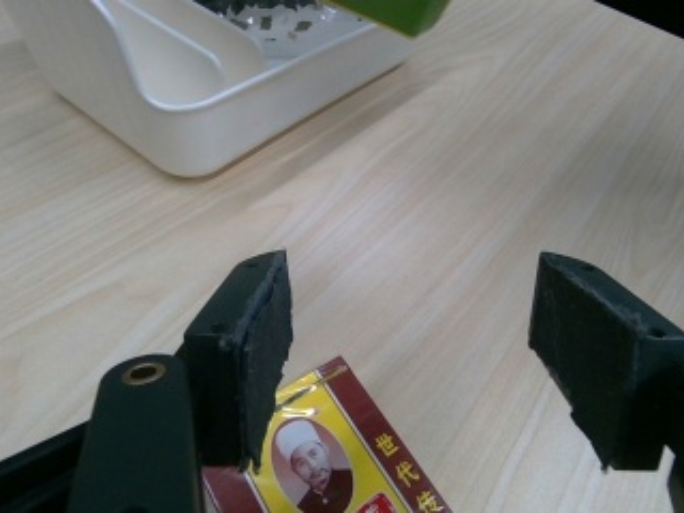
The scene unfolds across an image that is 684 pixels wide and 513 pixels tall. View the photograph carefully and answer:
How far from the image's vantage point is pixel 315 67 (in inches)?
10.03

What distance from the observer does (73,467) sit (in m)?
0.07

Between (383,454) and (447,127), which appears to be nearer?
(383,454)

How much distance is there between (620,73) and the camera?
1.252ft

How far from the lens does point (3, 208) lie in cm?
22.7

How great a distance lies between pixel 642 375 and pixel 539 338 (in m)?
0.03

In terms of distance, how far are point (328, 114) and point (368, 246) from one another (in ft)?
0.36

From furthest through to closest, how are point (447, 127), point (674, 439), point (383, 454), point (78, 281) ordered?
1. point (447, 127)
2. point (78, 281)
3. point (383, 454)
4. point (674, 439)

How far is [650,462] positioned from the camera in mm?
70

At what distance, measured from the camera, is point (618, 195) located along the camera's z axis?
0.28 m

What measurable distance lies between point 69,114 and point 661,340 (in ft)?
1.00

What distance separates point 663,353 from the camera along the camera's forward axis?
6.5 centimetres

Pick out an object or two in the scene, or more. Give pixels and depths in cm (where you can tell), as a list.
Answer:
- packet (332, 454): 15.0 cm
- pouch (400, 11)

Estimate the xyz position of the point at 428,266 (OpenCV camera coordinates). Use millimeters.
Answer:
(44, 5, 233)

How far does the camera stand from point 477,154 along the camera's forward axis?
29.1 centimetres

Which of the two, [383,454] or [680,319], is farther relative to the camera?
[680,319]

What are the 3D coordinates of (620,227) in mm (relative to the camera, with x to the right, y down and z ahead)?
(166, -17, 265)

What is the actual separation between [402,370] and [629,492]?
10.0cm
